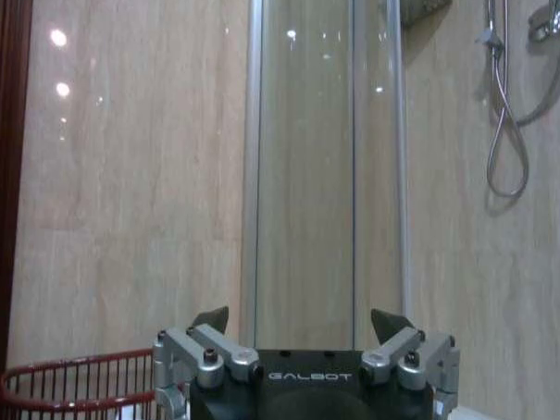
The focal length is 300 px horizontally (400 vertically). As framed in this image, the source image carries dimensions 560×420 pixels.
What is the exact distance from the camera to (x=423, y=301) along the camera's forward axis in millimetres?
1320

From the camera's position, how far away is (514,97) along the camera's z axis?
3.774 ft

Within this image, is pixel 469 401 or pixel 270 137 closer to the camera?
pixel 270 137

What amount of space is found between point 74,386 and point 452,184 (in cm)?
139.8

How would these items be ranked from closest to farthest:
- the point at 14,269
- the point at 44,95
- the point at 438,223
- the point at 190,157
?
1. the point at 14,269
2. the point at 44,95
3. the point at 190,157
4. the point at 438,223

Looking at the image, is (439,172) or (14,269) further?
(439,172)

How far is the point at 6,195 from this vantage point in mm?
600

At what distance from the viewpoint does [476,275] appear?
1174mm

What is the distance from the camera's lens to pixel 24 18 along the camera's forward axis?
636mm

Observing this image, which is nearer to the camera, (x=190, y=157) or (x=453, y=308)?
(x=190, y=157)

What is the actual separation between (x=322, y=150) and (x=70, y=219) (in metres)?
0.57

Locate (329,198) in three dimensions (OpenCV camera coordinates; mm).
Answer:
(110, -19, 672)

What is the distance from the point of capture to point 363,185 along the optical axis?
61.0 cm

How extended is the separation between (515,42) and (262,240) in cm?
115.8

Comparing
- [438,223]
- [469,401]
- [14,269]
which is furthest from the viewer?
[438,223]

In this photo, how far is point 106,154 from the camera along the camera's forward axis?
0.72m

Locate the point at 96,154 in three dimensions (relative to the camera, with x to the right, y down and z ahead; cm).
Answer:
(-42.5, -9.6, 70.9)

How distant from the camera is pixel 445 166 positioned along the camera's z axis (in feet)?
4.34

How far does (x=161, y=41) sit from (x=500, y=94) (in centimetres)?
123.4

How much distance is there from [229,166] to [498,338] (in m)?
1.08

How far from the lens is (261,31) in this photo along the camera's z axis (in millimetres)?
955

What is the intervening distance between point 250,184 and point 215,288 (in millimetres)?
246

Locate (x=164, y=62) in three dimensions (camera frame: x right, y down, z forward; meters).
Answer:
(-0.307, -0.295, 0.814)
